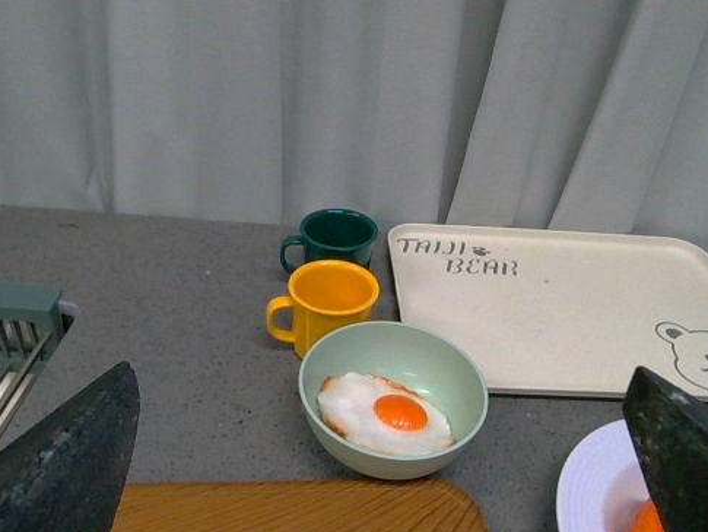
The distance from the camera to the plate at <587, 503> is 0.376 m.
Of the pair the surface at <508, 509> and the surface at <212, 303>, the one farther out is the surface at <212, 303>.
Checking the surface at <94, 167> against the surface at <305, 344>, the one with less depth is the surface at <305, 344>.
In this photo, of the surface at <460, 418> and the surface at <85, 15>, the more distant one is the surface at <85, 15>.
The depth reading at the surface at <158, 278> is 0.600 m.
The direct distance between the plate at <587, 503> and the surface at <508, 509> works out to 0.053 m.
